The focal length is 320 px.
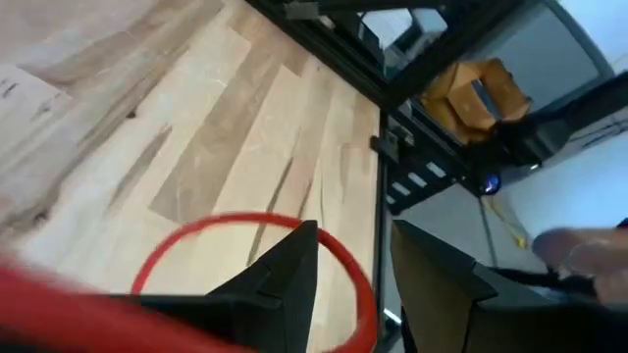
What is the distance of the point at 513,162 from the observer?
61.4cm

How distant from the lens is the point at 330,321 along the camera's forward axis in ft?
0.933

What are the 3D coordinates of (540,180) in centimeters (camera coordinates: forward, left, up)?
(294.9, -209.2, -1.0)

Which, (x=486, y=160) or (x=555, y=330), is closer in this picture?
(x=555, y=330)

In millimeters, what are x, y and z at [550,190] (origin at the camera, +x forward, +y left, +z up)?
(2858, -2127, -99)

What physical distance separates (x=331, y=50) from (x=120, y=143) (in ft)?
1.218

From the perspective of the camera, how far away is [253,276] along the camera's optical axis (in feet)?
0.218

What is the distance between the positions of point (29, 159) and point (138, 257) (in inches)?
3.71

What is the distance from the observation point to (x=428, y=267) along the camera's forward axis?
0.240 feet

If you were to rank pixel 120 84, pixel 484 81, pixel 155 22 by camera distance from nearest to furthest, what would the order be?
pixel 120 84
pixel 155 22
pixel 484 81

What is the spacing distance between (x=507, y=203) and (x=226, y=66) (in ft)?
11.040

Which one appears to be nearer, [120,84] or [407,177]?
[120,84]

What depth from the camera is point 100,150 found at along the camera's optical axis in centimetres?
23.5

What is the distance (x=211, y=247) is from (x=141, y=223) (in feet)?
0.177

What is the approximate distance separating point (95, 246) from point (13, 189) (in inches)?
2.27

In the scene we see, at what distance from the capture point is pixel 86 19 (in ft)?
0.930

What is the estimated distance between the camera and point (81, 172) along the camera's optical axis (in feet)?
0.723

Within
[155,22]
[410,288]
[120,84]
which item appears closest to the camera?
[410,288]

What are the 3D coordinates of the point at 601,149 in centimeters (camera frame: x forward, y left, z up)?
(264.7, -240.1, 25.5)

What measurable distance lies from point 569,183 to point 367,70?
120.67 inches

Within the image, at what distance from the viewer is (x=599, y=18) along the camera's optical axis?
5.577 ft

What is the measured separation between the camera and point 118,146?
9.66 inches

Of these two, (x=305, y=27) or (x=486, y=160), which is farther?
(x=486, y=160)
